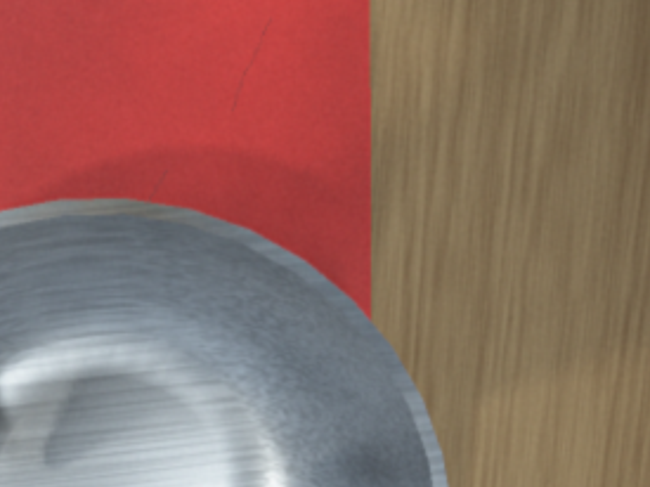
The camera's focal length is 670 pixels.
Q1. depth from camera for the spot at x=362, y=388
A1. 15 cm

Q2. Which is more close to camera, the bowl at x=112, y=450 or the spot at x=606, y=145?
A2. the bowl at x=112, y=450

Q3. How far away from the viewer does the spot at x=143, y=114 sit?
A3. 16 cm

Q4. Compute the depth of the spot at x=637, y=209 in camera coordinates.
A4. 20 cm

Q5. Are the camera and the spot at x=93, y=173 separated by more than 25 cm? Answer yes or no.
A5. no

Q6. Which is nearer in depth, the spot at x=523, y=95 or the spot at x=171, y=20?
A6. the spot at x=171, y=20

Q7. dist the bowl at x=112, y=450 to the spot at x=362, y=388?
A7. 6 cm

